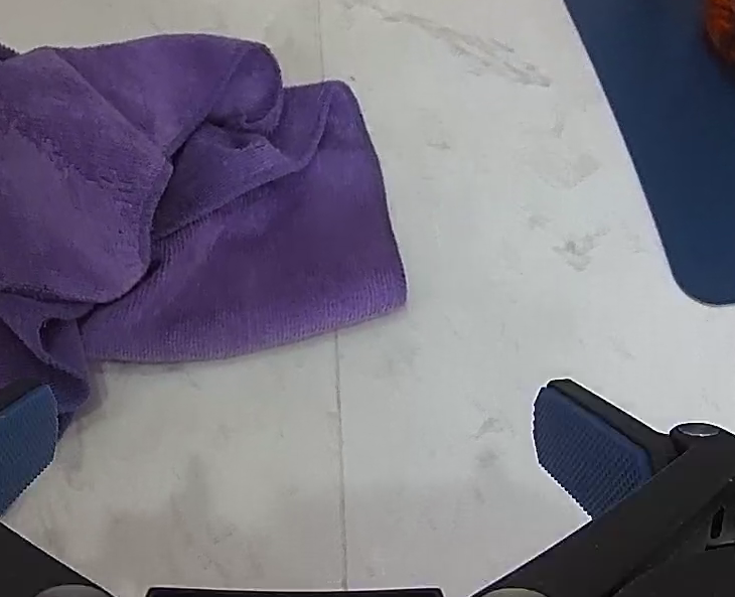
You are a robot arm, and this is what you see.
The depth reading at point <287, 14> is 43.0 cm.
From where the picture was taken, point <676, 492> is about 7.8 cm away.
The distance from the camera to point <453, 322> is 31.2 cm.
